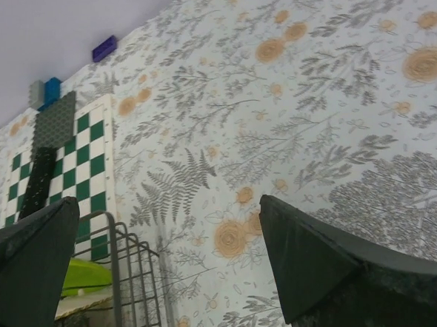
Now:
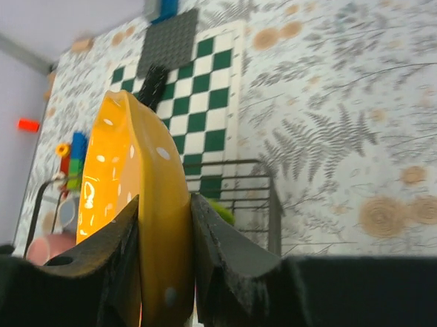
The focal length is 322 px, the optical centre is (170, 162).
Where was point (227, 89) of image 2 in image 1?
[103, 155]
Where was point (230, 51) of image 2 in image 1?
[102, 122]
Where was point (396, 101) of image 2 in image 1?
[223, 137]
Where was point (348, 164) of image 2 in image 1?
[199, 198]
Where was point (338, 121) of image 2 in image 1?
[186, 163]
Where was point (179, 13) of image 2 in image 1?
[61, 97]
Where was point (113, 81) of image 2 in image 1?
[13, 168]
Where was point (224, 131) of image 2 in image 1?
[104, 193]
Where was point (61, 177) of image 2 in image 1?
out of view
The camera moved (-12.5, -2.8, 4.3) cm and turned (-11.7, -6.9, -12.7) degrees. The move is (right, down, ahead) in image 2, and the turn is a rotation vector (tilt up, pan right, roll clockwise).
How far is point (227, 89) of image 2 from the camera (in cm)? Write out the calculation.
In image 1: (103, 155)
Lens distortion: small
With the camera's turn undone = (103, 155) rotated by (11.7, 6.9, 12.7) degrees = (152, 79)
Parallax in x = 152 − 227 = -75 px
Pixels from centre = 152 − 170 = -18 px
Depth = (focal length × move right − pixels from centre × move ahead) ÷ parallax = (322 × (-12.5) − (-18) × 4.3) ÷ (-75) = (-4025 − (-77.4)) ÷ (-75) = -3947.6 ÷ (-75) = 52.6 cm
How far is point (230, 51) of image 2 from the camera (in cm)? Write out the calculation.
In image 1: (102, 122)
Lens distortion: small
With the camera's turn undone = (102, 122) rotated by (11.7, 6.9, 12.7) degrees = (157, 44)
Parallax in x = 157 − 230 = -73 px
Pixels from centre = 157 − 170 = -13 px
Depth = (focal length × move right − pixels from centre × move ahead) ÷ parallax = (322 × (-12.5) − (-13) × 4.3) ÷ (-73) = (-4025 − (-55.9)) ÷ (-73) = -3969.1 ÷ (-73) = 54.4 cm
